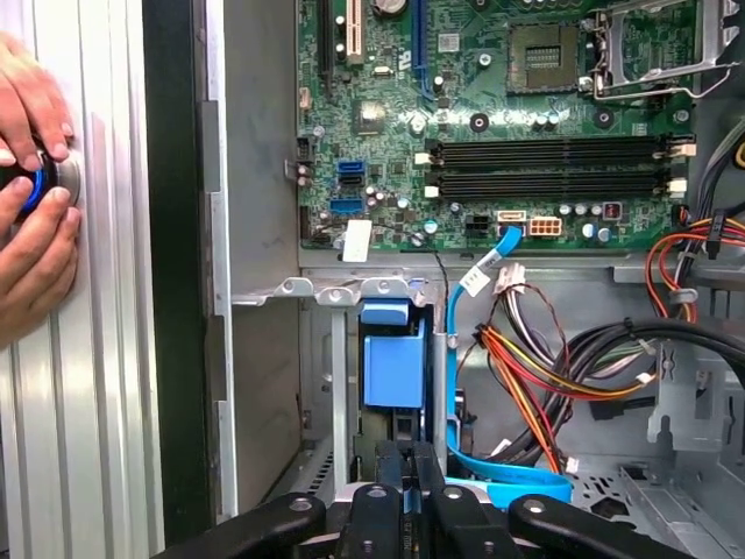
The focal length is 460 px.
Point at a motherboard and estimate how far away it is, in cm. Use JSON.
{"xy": [459, 121], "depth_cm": 29.6}
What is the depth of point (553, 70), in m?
0.284
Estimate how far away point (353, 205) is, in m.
0.307
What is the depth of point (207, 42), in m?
0.162
